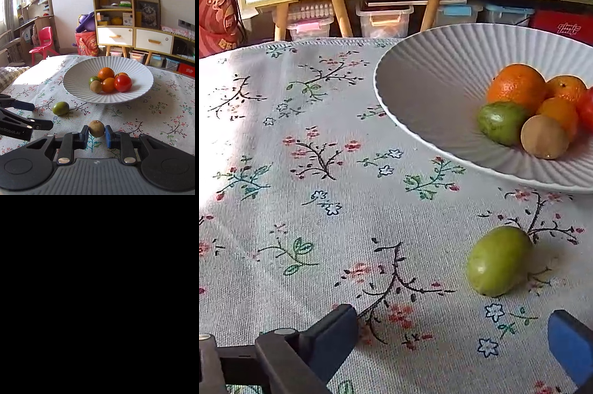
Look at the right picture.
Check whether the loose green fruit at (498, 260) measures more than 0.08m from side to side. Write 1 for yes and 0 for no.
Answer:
0
